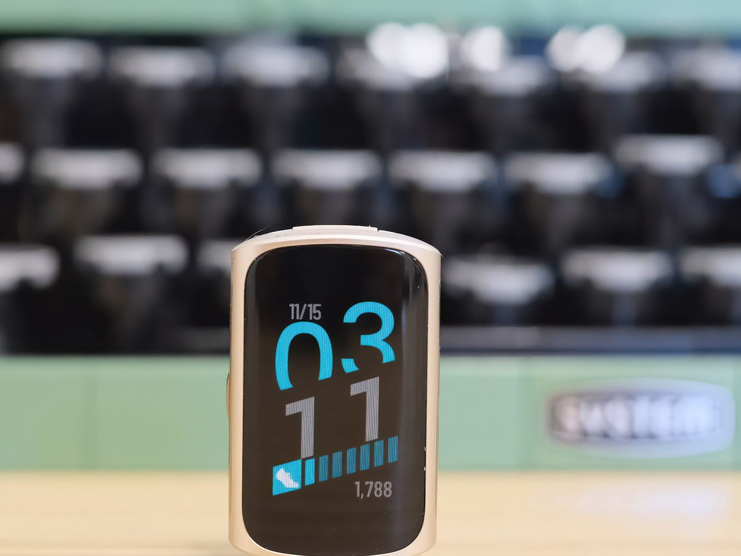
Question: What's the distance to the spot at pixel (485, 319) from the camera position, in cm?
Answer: 24.7 cm

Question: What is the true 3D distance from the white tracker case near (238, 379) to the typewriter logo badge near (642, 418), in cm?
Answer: 7.9 cm

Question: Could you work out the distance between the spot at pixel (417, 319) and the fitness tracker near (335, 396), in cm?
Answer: 1.2 cm

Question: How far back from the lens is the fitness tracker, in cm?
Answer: 16.3 cm

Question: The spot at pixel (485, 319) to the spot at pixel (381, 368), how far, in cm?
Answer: 8.6 cm

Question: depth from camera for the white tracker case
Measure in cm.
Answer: 16.3 cm

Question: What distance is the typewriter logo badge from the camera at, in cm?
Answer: 21.9 cm

